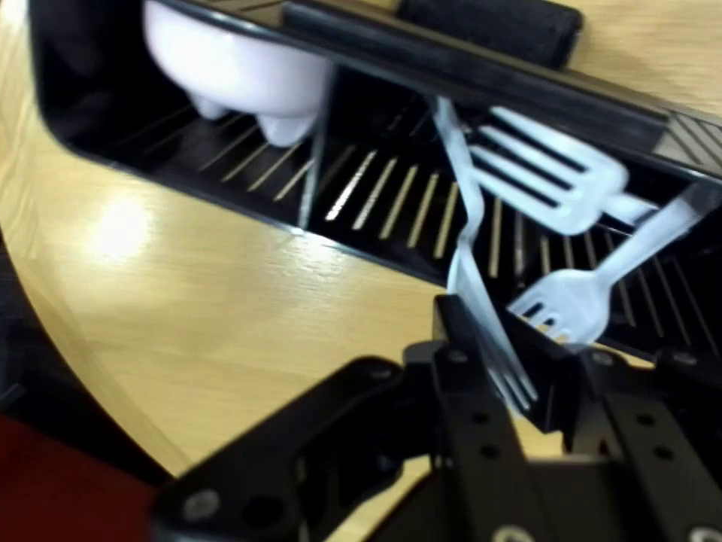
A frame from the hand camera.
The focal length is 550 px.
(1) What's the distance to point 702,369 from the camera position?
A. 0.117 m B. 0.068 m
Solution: A
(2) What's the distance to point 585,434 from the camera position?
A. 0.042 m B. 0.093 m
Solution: B
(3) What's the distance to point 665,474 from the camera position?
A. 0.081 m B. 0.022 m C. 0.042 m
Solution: A
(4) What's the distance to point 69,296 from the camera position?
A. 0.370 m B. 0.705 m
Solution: A
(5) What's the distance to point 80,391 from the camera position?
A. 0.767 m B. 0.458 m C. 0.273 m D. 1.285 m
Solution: D
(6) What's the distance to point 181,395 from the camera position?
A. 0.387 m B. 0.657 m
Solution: A
